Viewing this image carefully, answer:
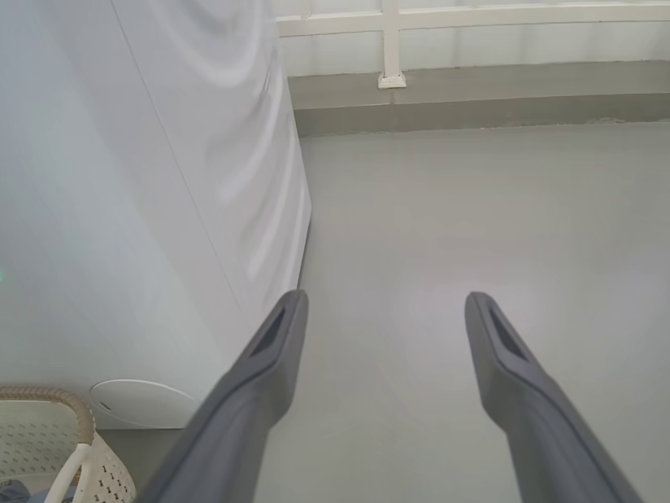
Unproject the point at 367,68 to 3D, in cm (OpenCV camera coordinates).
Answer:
(8.8, -50.3, 112.1)

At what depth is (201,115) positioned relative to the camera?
32.9cm

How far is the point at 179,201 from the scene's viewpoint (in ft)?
0.948

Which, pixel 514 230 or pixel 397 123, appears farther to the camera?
pixel 397 123

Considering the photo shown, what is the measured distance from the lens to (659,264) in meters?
0.579

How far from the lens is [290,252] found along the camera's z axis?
0.593 metres

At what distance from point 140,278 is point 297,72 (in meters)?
1.004

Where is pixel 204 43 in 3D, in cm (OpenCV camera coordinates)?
(-10.5, -16.8, 34.1)

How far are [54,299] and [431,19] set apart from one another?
99.6cm

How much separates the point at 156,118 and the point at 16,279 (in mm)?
160

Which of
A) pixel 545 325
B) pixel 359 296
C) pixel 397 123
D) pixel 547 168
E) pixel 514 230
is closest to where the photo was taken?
pixel 545 325

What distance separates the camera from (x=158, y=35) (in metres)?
0.271

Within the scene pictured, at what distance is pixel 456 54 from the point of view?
112.8 centimetres

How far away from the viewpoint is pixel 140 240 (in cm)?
27.0

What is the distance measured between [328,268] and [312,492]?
343 mm

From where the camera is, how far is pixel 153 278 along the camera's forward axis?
0.293 m

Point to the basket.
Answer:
[16,395]

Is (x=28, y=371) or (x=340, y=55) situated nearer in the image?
(x=28, y=371)
